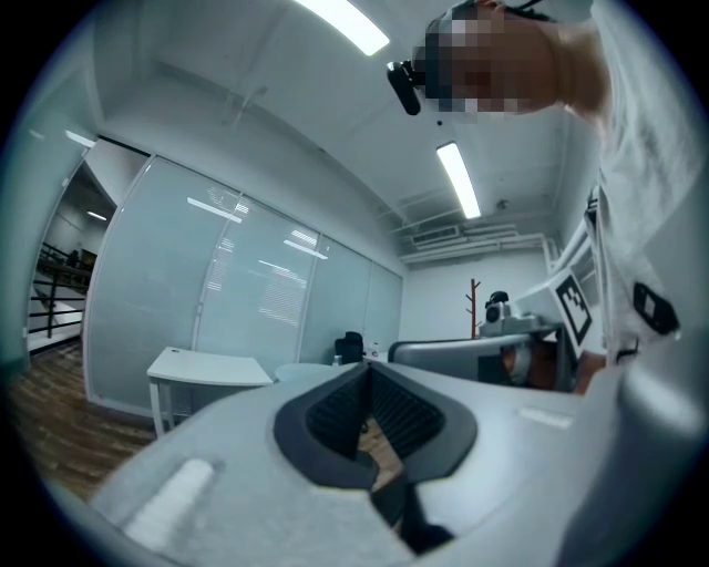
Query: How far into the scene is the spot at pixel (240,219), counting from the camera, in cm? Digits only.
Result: 165.8
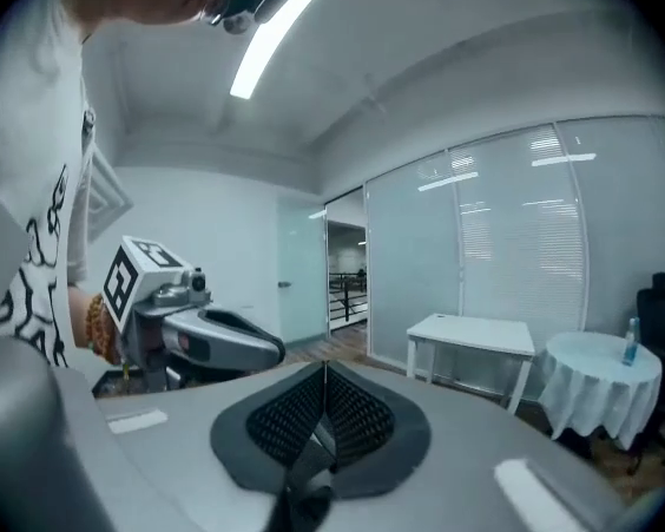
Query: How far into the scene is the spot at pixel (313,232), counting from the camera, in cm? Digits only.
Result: 323.4
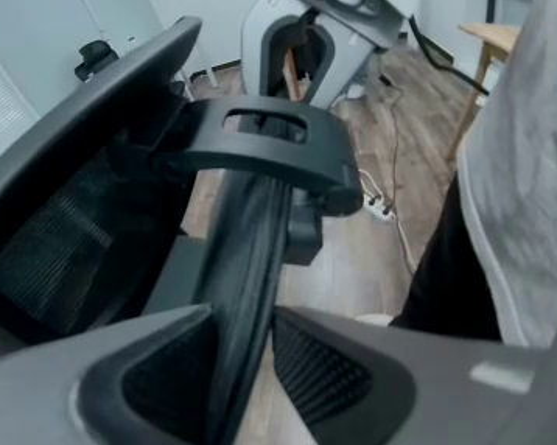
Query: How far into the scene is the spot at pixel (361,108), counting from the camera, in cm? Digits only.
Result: 191.7
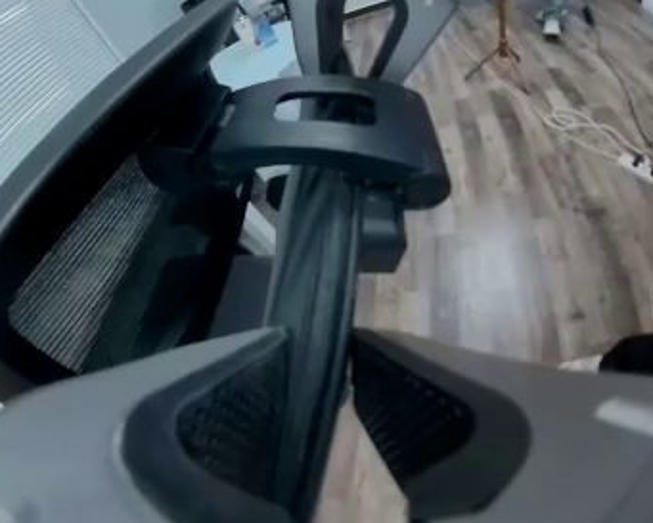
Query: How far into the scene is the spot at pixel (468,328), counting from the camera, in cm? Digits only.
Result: 103.1
